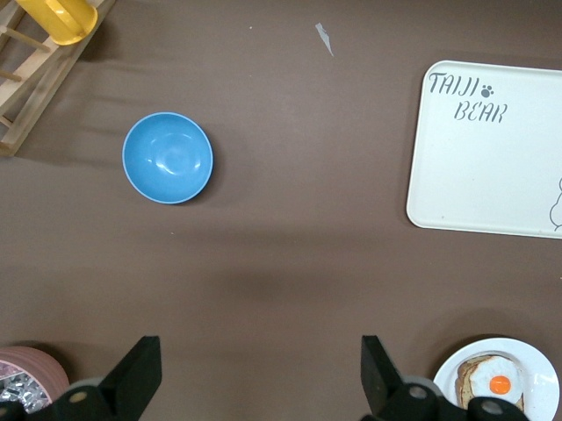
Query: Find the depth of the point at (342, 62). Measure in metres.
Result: Seen from the camera, the point at (342, 62) lies at a depth of 0.531 metres.
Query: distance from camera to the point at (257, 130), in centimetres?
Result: The camera sees the point at (257, 130) at a depth of 54.6 centimetres.
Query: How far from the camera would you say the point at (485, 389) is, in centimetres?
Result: Seen from the camera, the point at (485, 389) lies at a depth of 57.0 centimetres.
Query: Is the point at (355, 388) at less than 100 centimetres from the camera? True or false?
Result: True.
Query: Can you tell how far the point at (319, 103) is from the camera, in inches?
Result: Along the camera's viewing axis, the point at (319, 103) is 21.3 inches out.
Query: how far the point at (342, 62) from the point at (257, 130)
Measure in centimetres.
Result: Between the point at (342, 62) and the point at (257, 130), the distance is 17.0 centimetres.
